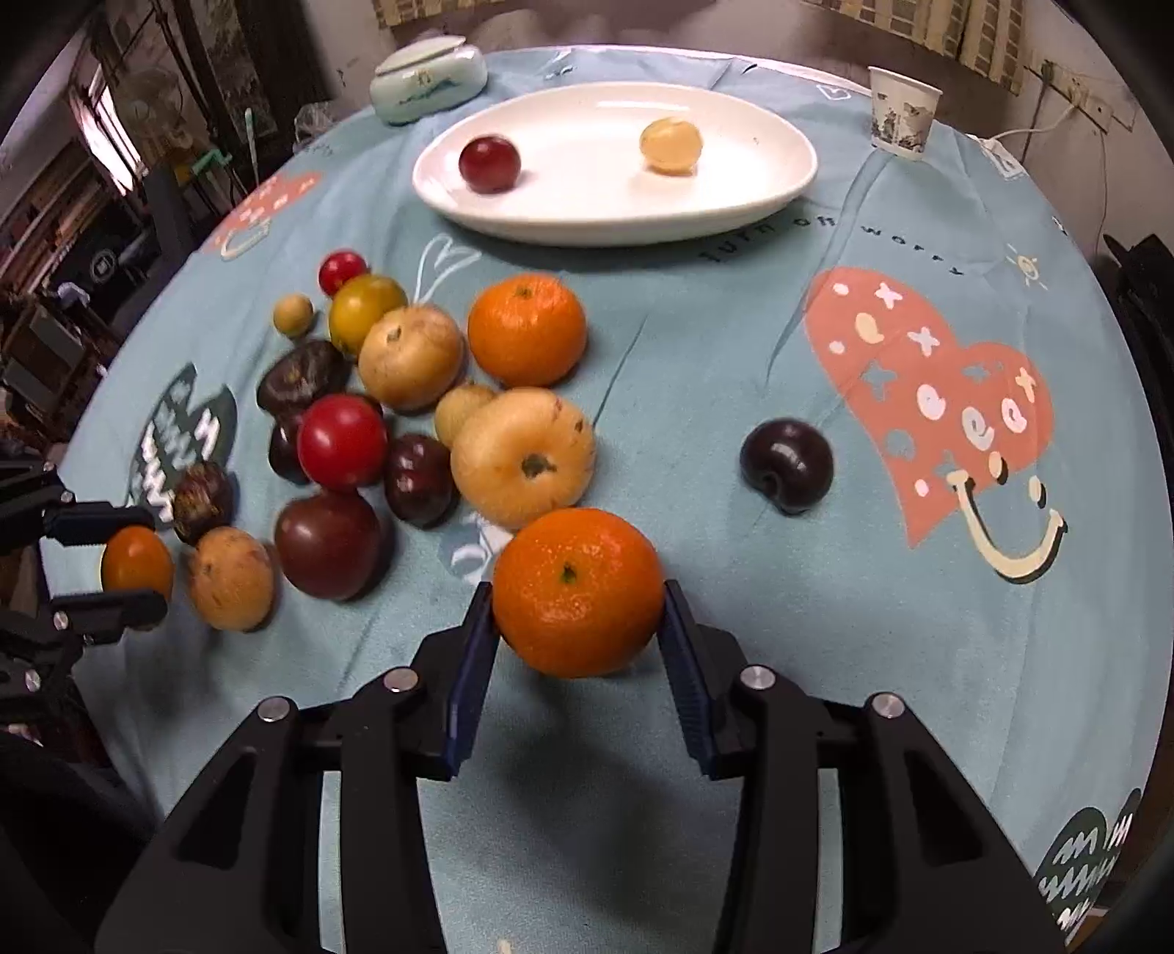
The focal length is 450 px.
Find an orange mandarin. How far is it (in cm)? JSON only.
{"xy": [577, 591], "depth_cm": 9.7}
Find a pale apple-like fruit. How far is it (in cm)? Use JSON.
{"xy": [523, 456], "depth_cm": 13.2}
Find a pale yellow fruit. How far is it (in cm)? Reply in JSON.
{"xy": [670, 146], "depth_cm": 20.4}
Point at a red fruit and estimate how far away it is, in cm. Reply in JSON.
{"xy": [489, 164], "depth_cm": 21.2}
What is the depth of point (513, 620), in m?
0.100
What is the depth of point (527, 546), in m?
0.107
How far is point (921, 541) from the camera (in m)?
0.131
